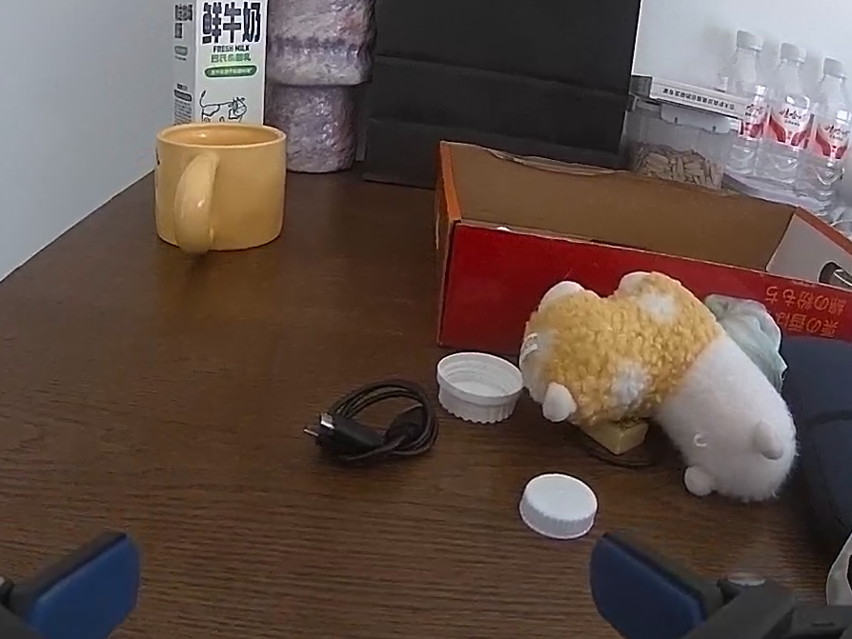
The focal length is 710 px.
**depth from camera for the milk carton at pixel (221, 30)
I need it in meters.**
0.597 meters.

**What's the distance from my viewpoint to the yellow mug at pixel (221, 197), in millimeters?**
472 millimeters.

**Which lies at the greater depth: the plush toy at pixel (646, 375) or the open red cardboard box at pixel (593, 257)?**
The open red cardboard box.

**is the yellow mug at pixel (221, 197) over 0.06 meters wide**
Yes.

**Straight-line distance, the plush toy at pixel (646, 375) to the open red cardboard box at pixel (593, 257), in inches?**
3.5 inches.

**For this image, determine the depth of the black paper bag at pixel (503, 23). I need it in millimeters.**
628 millimeters.

